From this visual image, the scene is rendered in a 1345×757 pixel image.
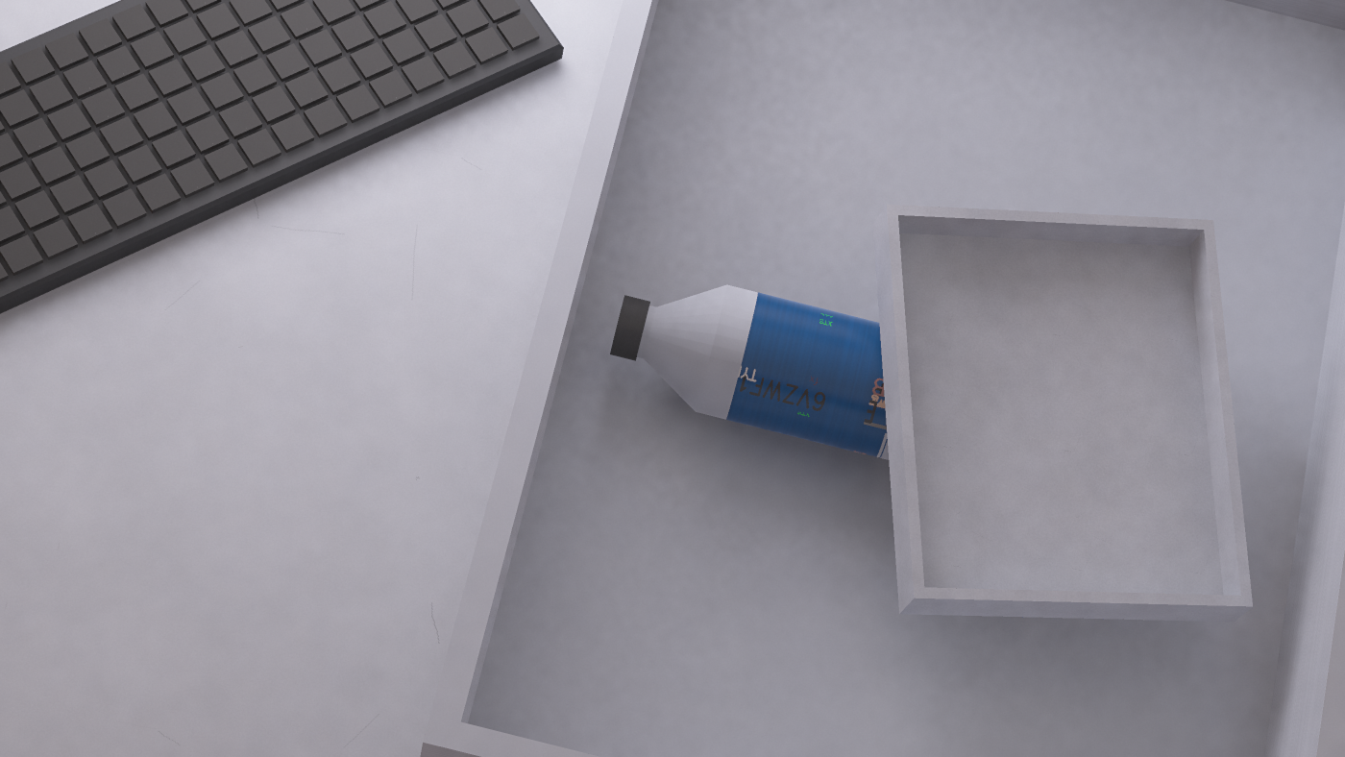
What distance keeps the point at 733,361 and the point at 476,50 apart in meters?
0.239

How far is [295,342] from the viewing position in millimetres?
1904

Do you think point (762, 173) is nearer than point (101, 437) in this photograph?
No

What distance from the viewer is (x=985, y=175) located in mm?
2001

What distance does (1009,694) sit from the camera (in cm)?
185.6

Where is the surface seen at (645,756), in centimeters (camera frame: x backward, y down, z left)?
(-181.6, 17.7, 1.3)

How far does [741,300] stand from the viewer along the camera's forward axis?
187.3 centimetres

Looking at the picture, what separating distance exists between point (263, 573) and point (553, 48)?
0.331m

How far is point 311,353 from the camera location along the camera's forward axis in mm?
1902

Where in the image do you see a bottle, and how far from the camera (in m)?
(766, 363), 1.860 m

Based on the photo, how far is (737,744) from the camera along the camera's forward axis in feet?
5.986

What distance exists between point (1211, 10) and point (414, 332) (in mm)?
477

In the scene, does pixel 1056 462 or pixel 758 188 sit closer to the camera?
pixel 1056 462

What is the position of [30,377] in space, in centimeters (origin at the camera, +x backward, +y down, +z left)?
(-187.6, -0.1, 31.1)

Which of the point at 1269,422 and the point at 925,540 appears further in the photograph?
the point at 1269,422

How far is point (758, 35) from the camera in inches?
79.76

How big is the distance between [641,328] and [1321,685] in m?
0.370

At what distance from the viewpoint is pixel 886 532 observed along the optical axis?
74.43 inches
